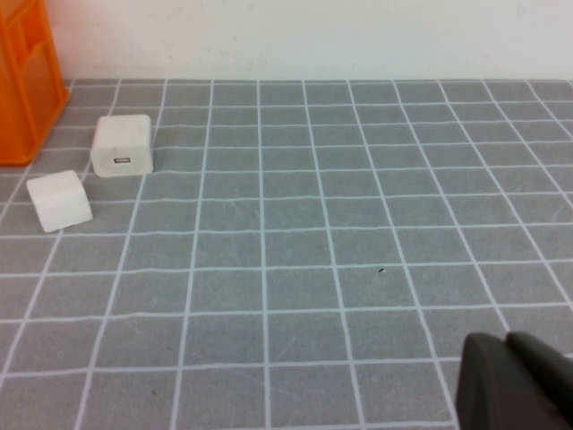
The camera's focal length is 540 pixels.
Operator: Judging from the image, how far is point <260, 217> from point <484, 111>, in millimeters? Leave out the unit.
Robot: 317
Operator: Find the depth of point <484, 111>. Measure in millimeters. Leave out the unit.
Robot: 614
Operator: What distance is point <33, 339> from the camera at, in millimeters? Leave out the unit.
Robot: 350
Operator: If you stretched a string from point <294, 234> straight to point <491, 141>, how long would it be, in millimeters? Leave out the unit.
Robot: 258
